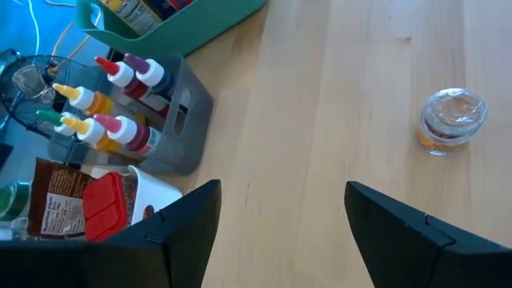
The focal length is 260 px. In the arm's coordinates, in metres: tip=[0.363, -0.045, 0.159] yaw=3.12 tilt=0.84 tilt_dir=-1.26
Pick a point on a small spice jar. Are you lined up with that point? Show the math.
Small spice jar: pixel (454, 114)
Spot straight below the gripper: (328, 233)
Gap right in the image ≈ 0.109 m
Gap up in the image ≈ 0.075 m
Image right, in the arm's axes = (cos(yaw), sin(yaw)) = (cos(3.12), sin(3.12)) = (-1.000, 0.022)
Image up, in the arm's axes = (-sin(yaw), cos(yaw)) = (-0.022, -1.000)
Move = gap right × image right + gap up × image up = 0.109 × (-1.000, 0.022) + 0.075 × (-0.022, -1.000) = (-0.111, -0.073) m
Target = tip + move = (0.363, -0.045) + (-0.111, -0.073) = (0.252, -0.118) m
Length of the move = √((-0.111)² + (-0.073)²) = 0.133 m
Lined up (within 0.02 m)? 0.133 ≥ 0.02, so no
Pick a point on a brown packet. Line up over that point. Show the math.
Brown packet: pixel (59, 183)
Spot straight below the gripper: (328, 233)
Gap right in the image ≈ -0.262 m
Gap up in the image ≈ 0.050 m
Image right, in the arm's axes = (cos(yaw), sin(yaw)) = (cos(3.12), sin(3.12)) = (-1.000, 0.022)
Image up, in the arm's axes = (-sin(yaw), cos(yaw)) = (-0.022, -1.000)
Move = gap right × image right + gap up × image up = -0.262 × (-1.000, 0.022) + 0.050 × (-0.022, -1.000) = (0.261, -0.056) m
Target = tip + move = (0.363, -0.045) + (0.261, -0.056) = (0.624, -0.101) m
Length of the move = √(0.261² + (-0.056)²) = 0.267 m
Lined up before moving (within 0.02 m)? 0.267 ≥ 0.02, so no
